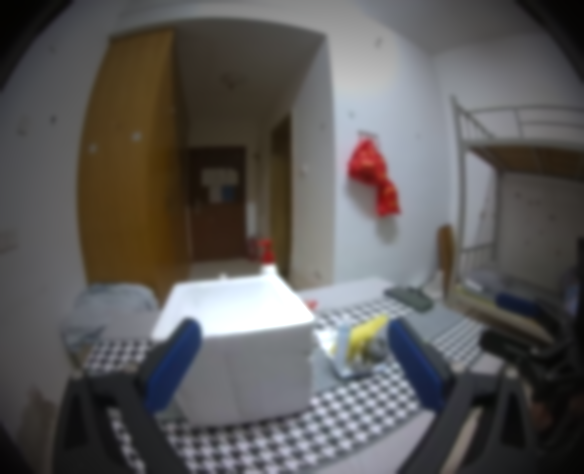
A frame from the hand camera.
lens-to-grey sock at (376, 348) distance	33cm.
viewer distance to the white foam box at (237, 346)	21cm.
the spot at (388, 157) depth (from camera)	163cm.
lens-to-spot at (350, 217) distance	161cm.
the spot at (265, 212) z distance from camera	333cm.
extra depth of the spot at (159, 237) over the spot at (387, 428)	130cm.
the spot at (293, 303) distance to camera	28cm.
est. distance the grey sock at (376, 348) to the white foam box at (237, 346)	24cm.
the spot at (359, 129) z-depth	148cm.
